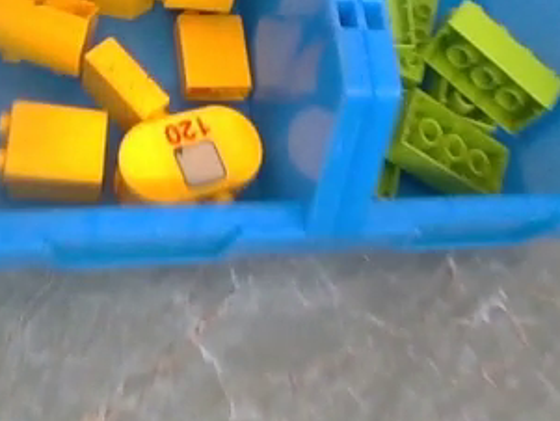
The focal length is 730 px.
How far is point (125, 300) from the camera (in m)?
0.325
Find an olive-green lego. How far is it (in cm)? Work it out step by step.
Position in the image: (471, 49)
Edge pixels: (443, 27), (542, 112)
Size in the image = sqrt((542 - 443)**2 + (112 - 27)**2) = 130 px
Real size ~ 6.3 cm
Depth = focal length * real size / size in the image = 730 * 6.3 / 130 = 35.4 cm
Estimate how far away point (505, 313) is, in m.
0.379
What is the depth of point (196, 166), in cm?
31.4
